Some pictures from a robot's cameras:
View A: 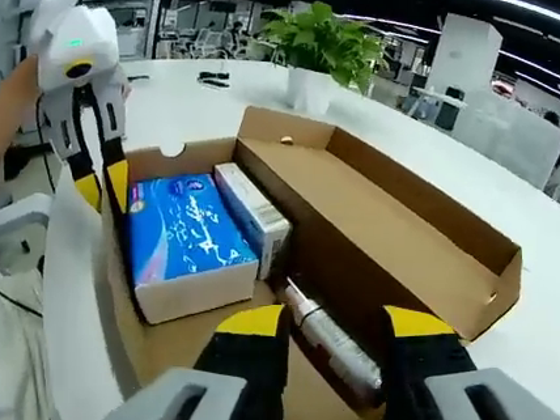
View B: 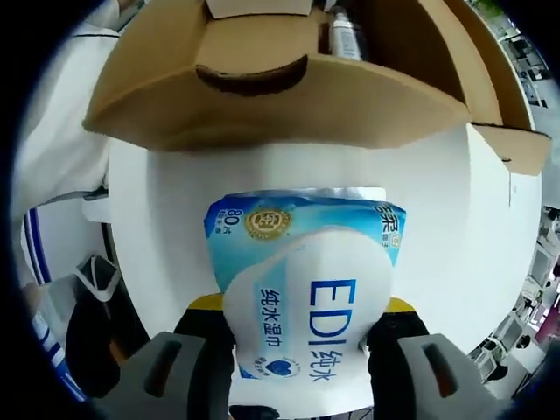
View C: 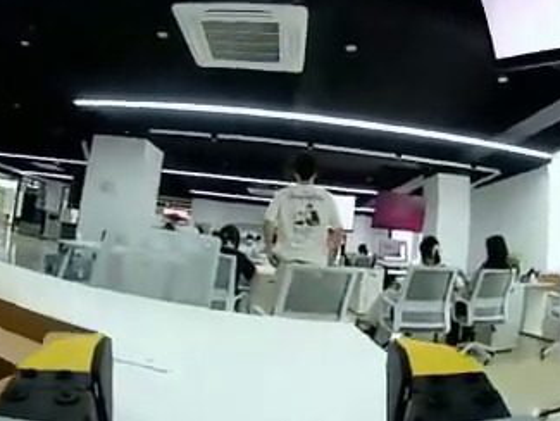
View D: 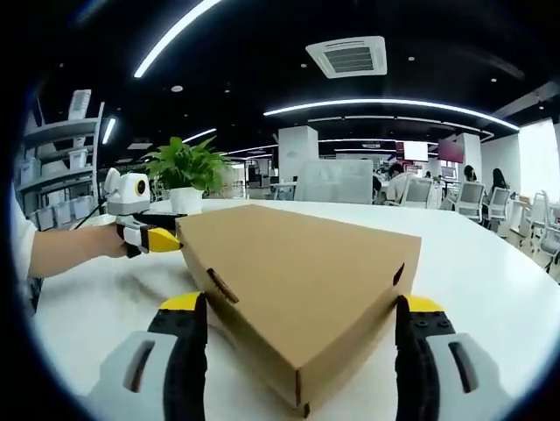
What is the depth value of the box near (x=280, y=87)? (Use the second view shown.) 1.8in
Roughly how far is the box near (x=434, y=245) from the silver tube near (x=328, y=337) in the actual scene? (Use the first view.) 5.1in
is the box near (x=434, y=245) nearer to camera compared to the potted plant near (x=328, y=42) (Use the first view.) yes
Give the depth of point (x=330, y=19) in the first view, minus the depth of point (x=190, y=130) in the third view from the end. 21.0in
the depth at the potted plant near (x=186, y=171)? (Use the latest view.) 23.3in
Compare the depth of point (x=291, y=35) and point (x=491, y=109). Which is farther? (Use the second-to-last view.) point (x=491, y=109)
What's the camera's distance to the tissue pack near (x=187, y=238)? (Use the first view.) 8.2in
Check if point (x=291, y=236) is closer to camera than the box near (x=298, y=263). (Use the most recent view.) no
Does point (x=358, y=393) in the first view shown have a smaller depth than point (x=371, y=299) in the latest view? no
